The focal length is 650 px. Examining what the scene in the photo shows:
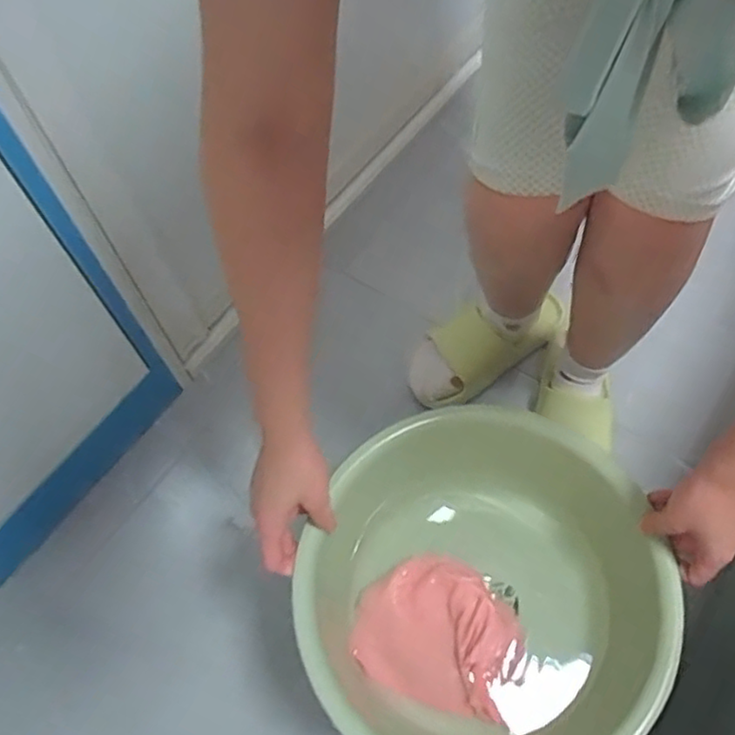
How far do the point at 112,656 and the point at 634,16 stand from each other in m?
0.81

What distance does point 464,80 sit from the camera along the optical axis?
1.17 m

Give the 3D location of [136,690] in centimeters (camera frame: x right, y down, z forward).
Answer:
(-27.0, 37.8, 76.3)

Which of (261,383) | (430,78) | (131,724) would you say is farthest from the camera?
(430,78)

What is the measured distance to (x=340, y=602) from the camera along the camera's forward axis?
61.6cm

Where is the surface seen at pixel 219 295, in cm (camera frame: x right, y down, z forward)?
(-20.2, -9.8, 92.4)

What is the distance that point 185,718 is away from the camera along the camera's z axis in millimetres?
760

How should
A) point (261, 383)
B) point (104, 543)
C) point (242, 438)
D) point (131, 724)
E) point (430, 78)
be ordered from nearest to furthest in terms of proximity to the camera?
point (261, 383)
point (131, 724)
point (104, 543)
point (242, 438)
point (430, 78)

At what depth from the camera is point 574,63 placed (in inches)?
11.32

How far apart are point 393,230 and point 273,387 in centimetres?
80.0

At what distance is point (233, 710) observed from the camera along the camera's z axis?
77.7 centimetres

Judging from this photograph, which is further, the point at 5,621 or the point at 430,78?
the point at 430,78

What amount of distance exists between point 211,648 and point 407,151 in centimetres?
85.9

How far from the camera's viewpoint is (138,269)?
762 millimetres

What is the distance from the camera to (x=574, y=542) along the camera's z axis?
63.6 cm

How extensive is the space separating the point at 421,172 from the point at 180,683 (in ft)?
2.96

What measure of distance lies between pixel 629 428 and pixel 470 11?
0.74 meters

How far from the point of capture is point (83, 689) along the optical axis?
74.4 centimetres

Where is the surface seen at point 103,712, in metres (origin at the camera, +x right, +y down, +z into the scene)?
(-0.299, 0.392, 0.739)

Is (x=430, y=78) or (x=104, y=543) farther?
(x=430, y=78)

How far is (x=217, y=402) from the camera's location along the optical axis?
90.6cm

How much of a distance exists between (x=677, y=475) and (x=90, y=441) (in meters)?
0.78

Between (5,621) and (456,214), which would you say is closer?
(5,621)
